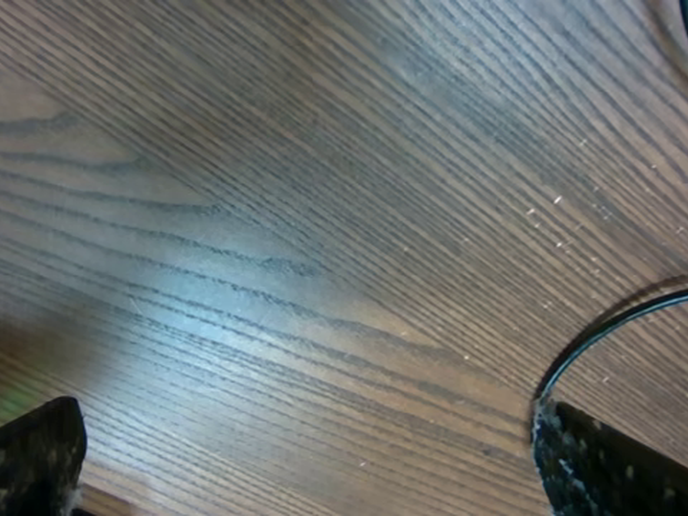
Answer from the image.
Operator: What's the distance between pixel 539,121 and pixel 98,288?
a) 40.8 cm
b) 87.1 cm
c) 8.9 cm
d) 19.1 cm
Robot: d
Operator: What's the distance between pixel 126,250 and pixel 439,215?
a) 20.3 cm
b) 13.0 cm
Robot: b
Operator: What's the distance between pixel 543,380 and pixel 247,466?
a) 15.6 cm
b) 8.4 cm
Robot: a
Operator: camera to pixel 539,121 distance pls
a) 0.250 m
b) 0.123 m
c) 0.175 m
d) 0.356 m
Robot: c
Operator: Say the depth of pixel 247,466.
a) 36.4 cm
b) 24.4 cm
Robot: b
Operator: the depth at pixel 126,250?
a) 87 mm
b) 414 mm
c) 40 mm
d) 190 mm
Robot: d
